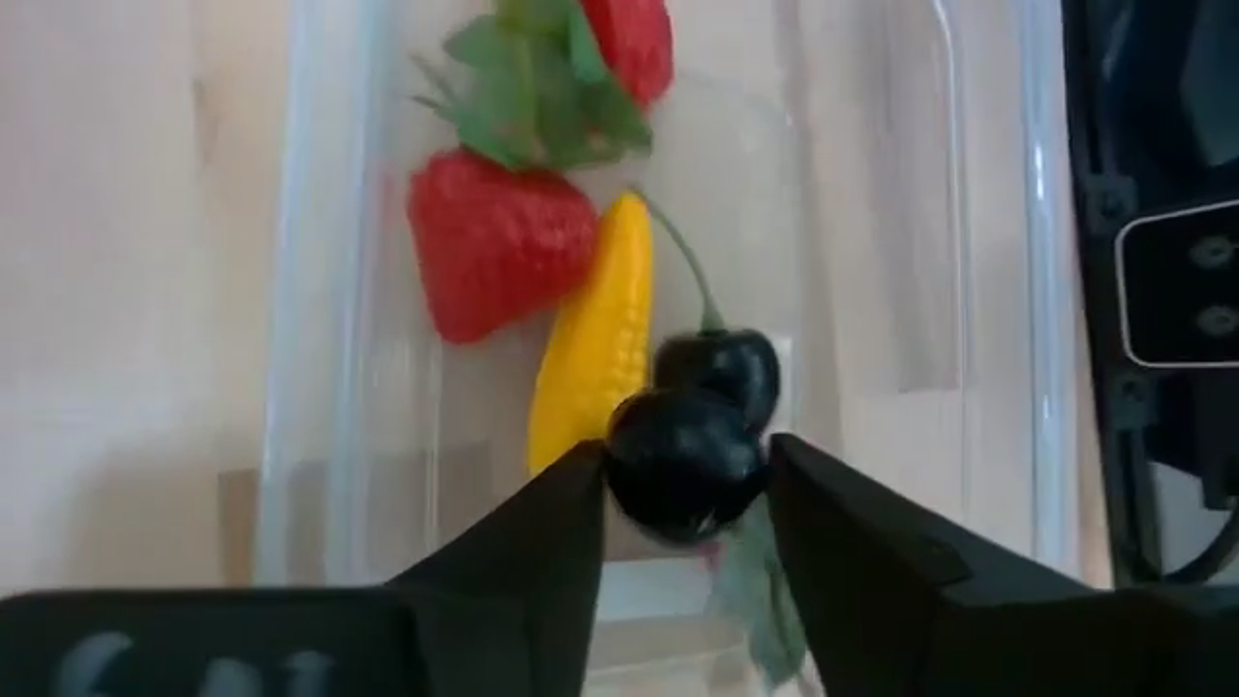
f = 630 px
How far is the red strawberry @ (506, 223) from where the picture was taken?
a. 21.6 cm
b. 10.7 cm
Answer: b
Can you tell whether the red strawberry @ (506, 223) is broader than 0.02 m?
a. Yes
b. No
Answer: a
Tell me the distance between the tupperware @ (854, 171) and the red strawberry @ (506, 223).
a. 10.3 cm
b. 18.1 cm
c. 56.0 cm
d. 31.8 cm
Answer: a
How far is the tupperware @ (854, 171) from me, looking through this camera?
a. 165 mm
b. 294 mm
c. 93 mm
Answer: a
